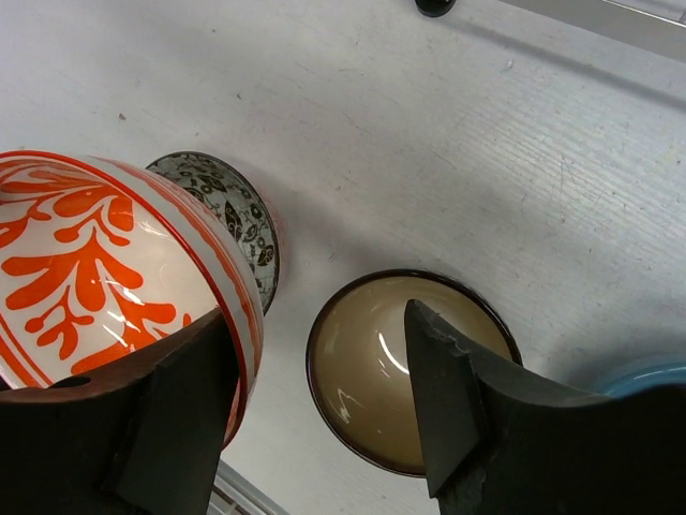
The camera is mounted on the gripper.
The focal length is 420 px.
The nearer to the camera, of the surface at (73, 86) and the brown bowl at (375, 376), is the brown bowl at (375, 376).
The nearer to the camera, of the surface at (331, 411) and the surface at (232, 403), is the surface at (232, 403).
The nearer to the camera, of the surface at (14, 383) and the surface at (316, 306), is the surface at (14, 383).
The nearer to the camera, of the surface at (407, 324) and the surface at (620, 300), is the surface at (407, 324).
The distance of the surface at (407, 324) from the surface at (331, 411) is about 123 mm.
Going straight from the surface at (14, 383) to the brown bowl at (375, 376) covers 184 mm.
